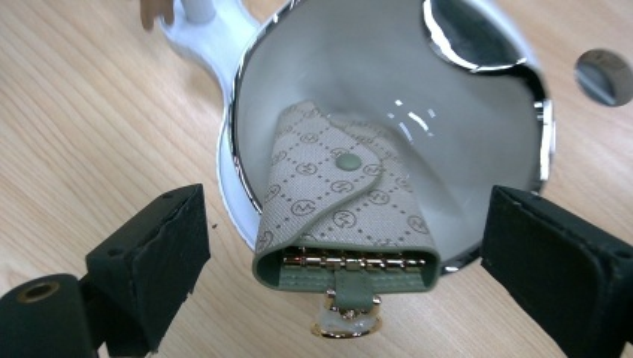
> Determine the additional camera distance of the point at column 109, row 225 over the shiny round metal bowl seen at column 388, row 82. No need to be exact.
approximately 0.03 m
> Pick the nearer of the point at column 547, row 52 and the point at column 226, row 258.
the point at column 226, row 258
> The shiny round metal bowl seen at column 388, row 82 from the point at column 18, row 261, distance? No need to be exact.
approximately 0.24 m
